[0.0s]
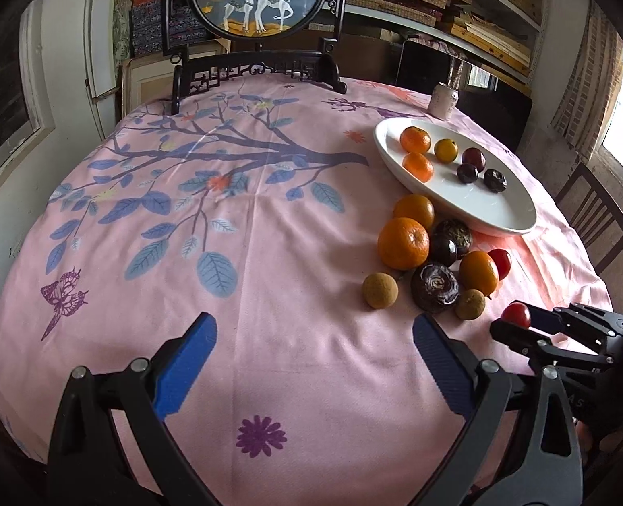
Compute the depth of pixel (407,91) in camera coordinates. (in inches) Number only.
24.1
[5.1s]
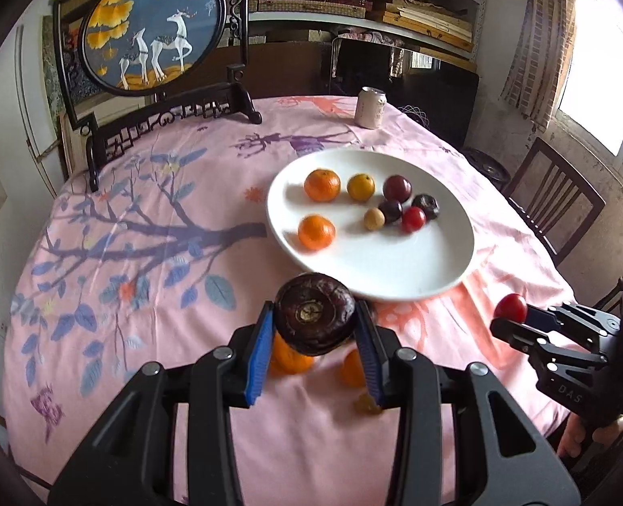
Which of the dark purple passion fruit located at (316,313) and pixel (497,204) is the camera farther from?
pixel (497,204)
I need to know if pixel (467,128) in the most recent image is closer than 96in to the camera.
yes
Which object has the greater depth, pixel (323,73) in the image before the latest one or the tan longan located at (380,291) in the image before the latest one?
pixel (323,73) in the image before the latest one
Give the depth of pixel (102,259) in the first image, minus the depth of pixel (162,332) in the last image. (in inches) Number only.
-1.3
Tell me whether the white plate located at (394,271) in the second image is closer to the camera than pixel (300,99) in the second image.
yes
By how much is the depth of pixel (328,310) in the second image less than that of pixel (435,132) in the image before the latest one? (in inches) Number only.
9.1
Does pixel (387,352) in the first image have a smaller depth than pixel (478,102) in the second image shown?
yes
